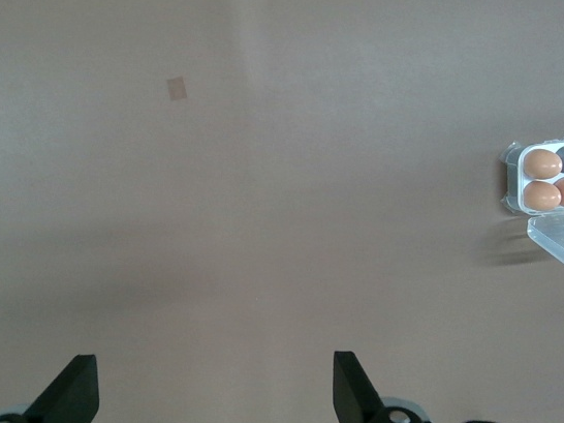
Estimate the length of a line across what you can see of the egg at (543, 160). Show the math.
True size: about 4.0 cm
Edges: (543, 149), (543, 178)
Apparent size = 178 - 149 = 29 px
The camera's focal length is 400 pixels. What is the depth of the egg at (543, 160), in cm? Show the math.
Distance = focal length * true size / apparent size = 400 * 4.0 / 29 = 55.2 cm
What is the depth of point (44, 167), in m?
0.566
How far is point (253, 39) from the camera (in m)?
0.545
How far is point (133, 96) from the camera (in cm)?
55.3
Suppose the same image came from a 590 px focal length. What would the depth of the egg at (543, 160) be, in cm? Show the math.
Distance = focal length * true size / apparent size = 590 * 4.0 / 29 = 81.4 cm
